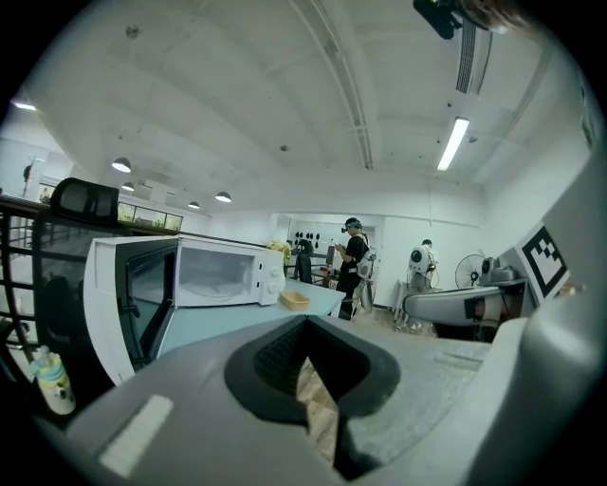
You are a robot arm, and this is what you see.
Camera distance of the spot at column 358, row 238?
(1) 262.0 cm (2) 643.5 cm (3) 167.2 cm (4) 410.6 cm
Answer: 3
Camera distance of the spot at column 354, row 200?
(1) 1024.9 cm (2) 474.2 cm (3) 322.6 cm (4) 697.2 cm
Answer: 3
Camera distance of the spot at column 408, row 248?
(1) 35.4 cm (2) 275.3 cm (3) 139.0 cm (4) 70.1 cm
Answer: 2
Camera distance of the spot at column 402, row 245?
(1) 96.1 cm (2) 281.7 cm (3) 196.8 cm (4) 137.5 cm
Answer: 2
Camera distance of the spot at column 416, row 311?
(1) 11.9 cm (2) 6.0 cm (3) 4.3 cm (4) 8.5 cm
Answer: 1
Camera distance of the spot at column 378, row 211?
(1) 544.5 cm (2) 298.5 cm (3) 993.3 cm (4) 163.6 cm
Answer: 2
